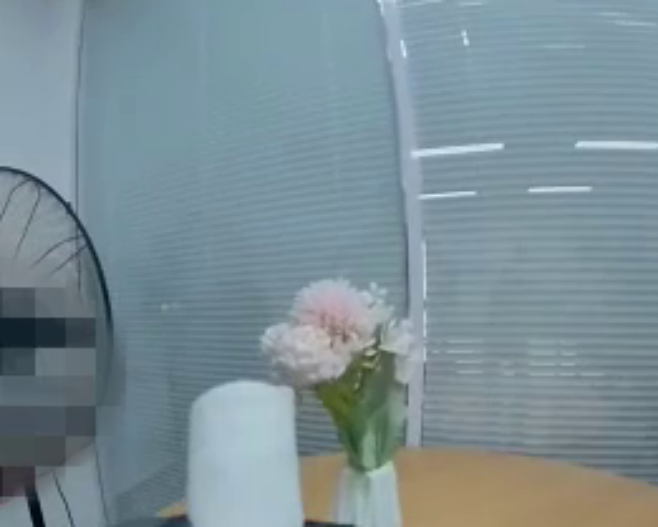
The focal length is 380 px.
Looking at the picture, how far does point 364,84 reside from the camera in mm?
953

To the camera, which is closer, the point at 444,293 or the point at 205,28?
the point at 444,293

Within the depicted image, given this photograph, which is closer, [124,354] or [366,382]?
[366,382]

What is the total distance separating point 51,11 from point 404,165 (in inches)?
68.71

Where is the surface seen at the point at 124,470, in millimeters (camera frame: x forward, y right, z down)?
(1108, -725, 743)

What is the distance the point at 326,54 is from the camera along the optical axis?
0.988m

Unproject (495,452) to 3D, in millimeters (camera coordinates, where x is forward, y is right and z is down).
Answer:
(783, 391, 405)

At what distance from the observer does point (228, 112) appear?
3.487ft

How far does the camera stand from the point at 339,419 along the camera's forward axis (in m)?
0.285

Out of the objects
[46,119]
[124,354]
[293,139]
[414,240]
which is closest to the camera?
[414,240]

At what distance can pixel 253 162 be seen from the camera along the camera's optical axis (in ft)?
3.379

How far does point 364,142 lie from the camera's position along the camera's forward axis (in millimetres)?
944

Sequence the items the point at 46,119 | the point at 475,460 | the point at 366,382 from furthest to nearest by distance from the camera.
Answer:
the point at 46,119 > the point at 475,460 > the point at 366,382

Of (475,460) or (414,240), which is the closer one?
(475,460)

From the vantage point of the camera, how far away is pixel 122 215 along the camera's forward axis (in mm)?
1165

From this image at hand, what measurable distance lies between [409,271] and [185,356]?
0.682 metres

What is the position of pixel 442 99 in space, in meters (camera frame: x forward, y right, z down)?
(0.897, 0.271, -0.384)

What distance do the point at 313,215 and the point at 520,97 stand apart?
1.829 feet

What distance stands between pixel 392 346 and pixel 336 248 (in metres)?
0.656

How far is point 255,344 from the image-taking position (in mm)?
988

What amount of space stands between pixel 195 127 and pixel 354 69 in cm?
48.4

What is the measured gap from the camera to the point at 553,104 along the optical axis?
0.830 metres

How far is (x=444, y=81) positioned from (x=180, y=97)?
764mm
